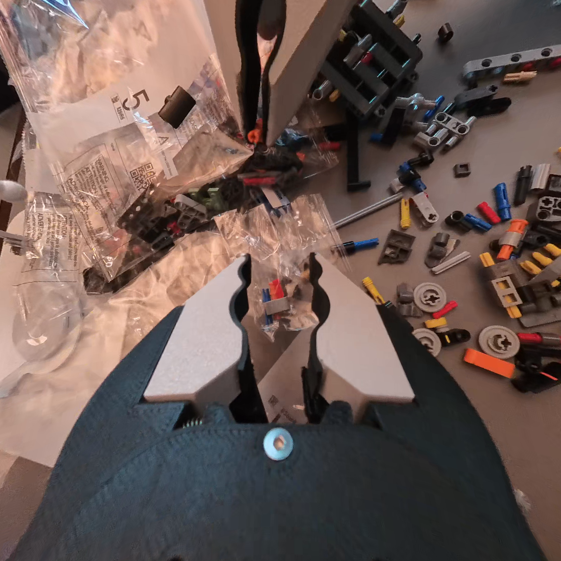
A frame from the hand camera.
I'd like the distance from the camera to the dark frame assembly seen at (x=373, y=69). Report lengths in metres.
0.165m
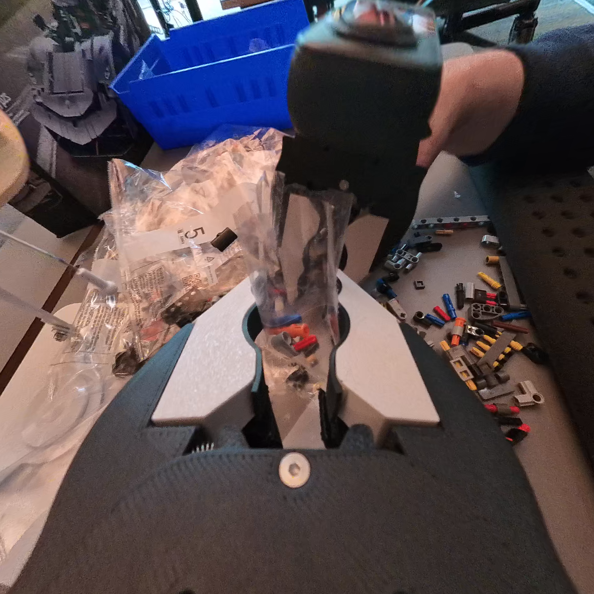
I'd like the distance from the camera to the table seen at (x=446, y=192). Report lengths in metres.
0.289m
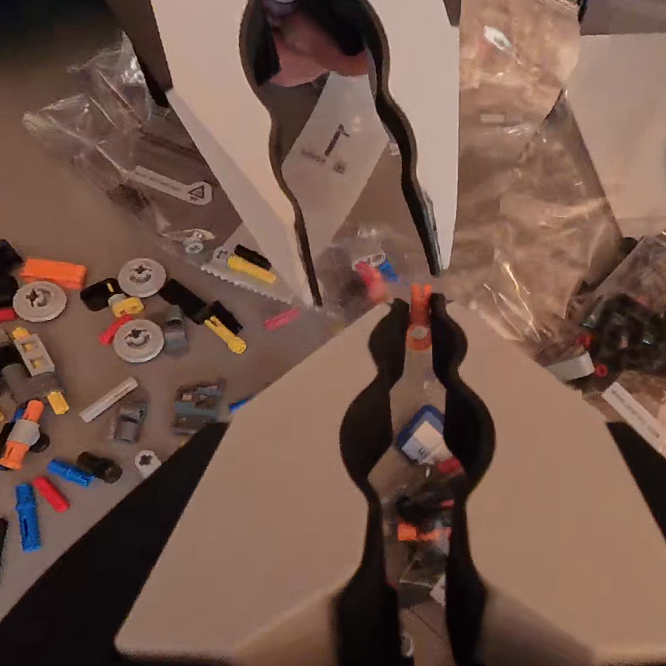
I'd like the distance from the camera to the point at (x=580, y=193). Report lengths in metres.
0.303m
